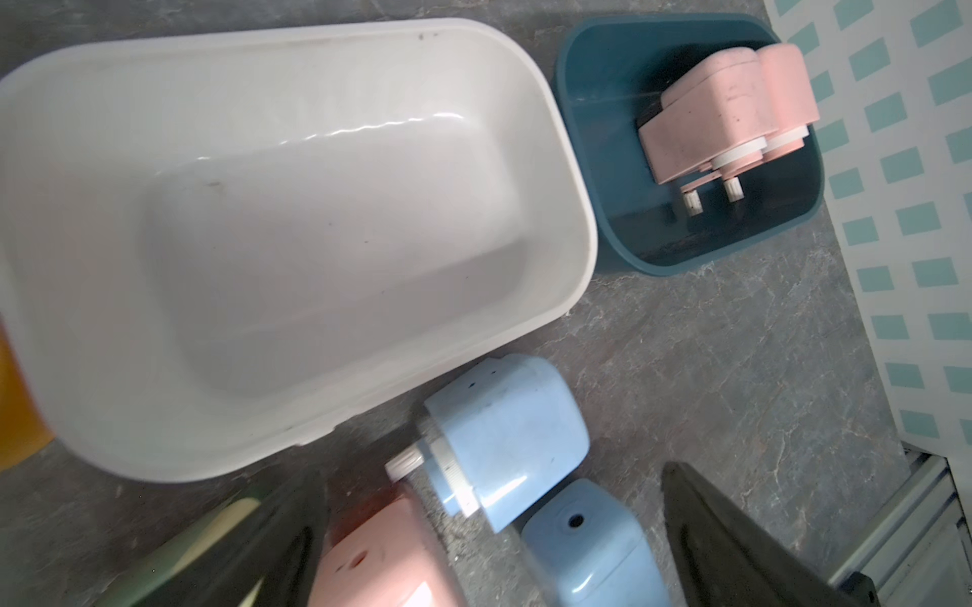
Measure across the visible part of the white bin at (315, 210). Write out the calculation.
True size ≈ 17.0 cm
Opposite edges: (280, 29), (310, 440)
Size in the image = √((310 - 280)² + (440 - 29)²) = 412 px
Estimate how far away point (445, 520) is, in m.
0.216
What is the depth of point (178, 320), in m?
0.180
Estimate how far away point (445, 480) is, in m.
0.151
